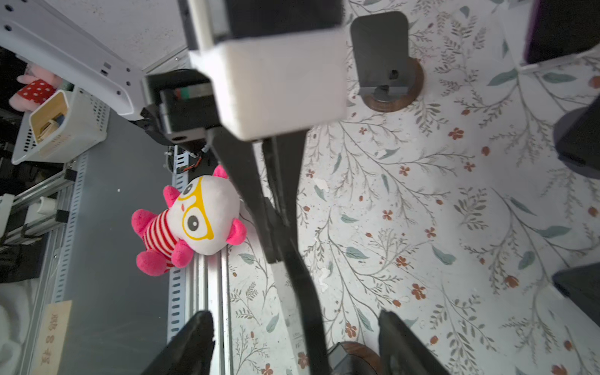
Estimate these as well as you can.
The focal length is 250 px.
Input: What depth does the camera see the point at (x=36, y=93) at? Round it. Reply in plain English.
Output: Somewhere near 0.69 m.
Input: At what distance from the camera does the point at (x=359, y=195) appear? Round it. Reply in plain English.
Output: Maybe 0.37 m.
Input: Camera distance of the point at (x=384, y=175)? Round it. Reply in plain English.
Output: Roughly 0.36 m from the viewpoint.
